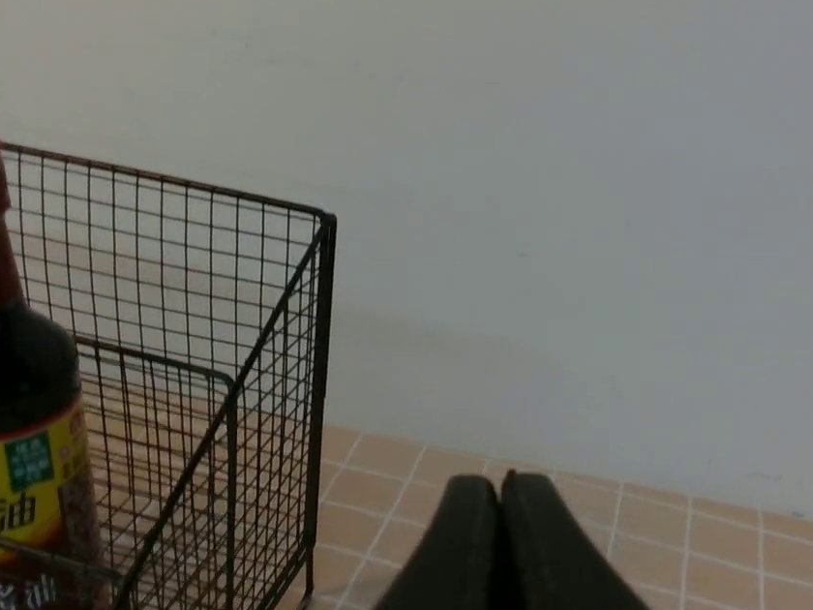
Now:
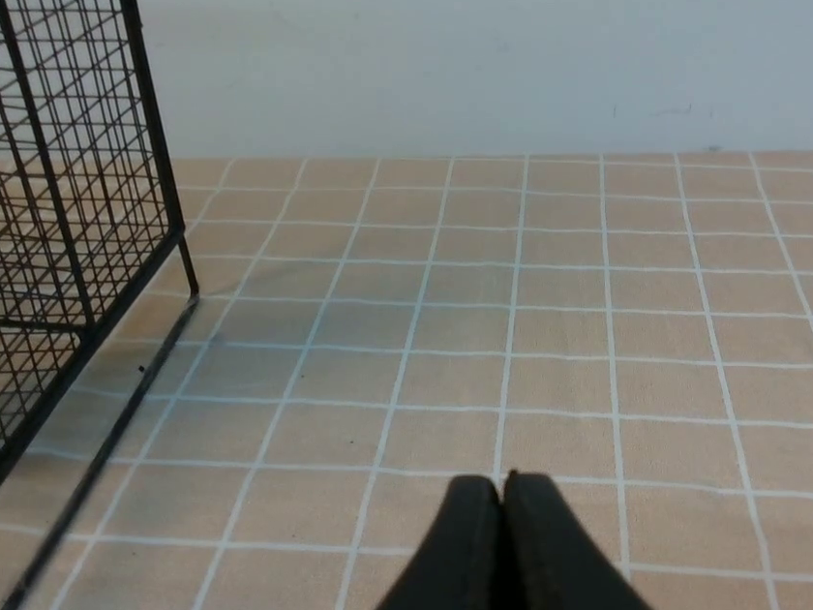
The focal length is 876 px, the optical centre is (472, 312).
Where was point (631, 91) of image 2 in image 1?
[727, 452]
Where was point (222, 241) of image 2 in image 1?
[338, 530]
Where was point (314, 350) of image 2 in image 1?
out of view
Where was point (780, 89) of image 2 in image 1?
out of view
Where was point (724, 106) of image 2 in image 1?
[812, 482]
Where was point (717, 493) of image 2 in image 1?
out of view
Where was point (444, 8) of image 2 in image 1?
[571, 355]
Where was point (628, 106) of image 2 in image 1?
[722, 463]
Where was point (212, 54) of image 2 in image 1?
[364, 349]
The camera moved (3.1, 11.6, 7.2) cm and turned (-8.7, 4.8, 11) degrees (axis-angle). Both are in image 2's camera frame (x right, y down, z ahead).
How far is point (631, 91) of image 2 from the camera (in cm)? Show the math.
Same point in image 1: (727, 452)
Lens distortion: small
With the camera's turn undone = (727, 452) rotated by (8.7, -4.8, -11) degrees = (656, 274)
Disparity in y = 274 − 91 = 183 px
Pixels from centre = 274 − 312 = -38 px
Depth = (focal length × move down − pixels from centre × move ahead) / disparity = (876 × 11.6 − (-38) × 7.2) / 183 = (10161.6 − (-273.6)) / 183 = 10435.2 / 183 = 57.0 cm
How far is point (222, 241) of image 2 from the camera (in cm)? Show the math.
Same point in image 1: (338, 530)
Lens distortion: small
With the camera's turn undone = (338, 530) rotated by (8.7, -4.8, -11) degrees = (298, 424)
Disparity in y = 424 − 241 = 183 px
Pixels from centre = 424 − 312 = 112 px
Depth = (focal length × move down − pixels from centre × move ahead) / disparity = (876 × 11.6 − 112 × 7.2) / 183 = (10161.6 − 806.4) / 183 = 9355.2 / 183 = 51.1 cm
